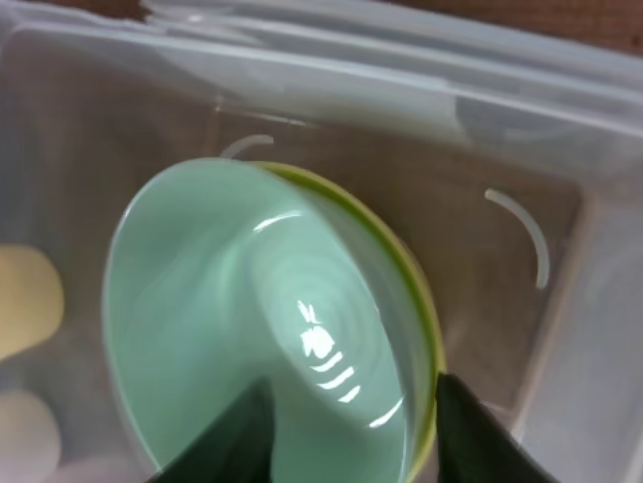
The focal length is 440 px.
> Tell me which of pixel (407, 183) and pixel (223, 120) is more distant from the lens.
It would be pixel (223, 120).
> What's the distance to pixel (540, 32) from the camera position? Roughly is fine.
I'd say 14 centimetres.
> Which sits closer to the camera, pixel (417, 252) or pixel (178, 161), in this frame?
Pixel (417, 252) is nearer.
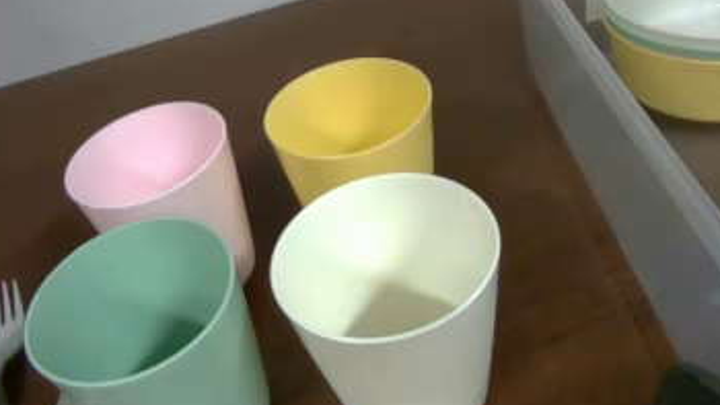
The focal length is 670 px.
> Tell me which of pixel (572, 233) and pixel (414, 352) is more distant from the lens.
It would be pixel (572, 233).
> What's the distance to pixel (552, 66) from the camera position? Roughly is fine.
I'd say 36 centimetres.
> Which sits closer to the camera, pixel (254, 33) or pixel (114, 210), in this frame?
Pixel (114, 210) is nearer.
